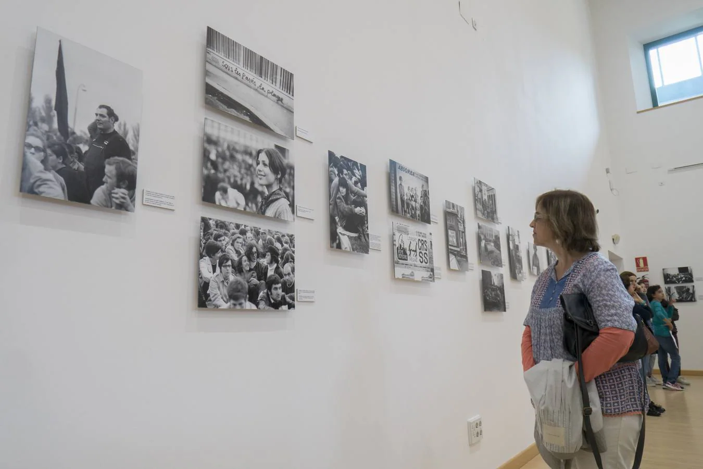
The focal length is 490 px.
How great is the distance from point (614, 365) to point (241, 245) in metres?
1.59

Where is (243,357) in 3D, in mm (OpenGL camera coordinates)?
(-447, -509, -2018)

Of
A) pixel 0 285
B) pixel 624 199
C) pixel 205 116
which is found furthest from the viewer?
pixel 624 199

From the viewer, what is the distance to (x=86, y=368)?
1532 millimetres

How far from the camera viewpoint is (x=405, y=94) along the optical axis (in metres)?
3.54

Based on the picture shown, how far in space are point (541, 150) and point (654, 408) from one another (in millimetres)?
3739

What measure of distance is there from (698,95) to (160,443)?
45.2 ft

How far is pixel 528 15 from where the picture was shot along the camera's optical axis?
21.9 ft

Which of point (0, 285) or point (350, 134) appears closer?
point (0, 285)

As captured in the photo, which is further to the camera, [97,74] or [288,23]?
[288,23]

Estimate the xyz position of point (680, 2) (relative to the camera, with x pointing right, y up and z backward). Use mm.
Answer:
(7875, 5534, -11617)

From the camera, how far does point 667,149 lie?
11.4m

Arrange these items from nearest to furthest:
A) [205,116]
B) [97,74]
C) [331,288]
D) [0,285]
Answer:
[0,285] < [97,74] < [205,116] < [331,288]

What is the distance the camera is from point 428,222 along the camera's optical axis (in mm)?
3449

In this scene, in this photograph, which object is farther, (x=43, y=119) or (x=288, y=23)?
(x=288, y=23)

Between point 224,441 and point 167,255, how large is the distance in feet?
2.47

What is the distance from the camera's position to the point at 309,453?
222 cm

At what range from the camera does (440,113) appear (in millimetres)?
3971

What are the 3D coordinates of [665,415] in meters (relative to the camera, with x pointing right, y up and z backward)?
(4.09, -2.35, -6.33)

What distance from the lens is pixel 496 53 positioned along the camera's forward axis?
5.37 metres

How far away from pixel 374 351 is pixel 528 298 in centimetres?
296

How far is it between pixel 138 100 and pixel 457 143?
2.91 metres

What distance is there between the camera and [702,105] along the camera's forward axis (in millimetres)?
11078
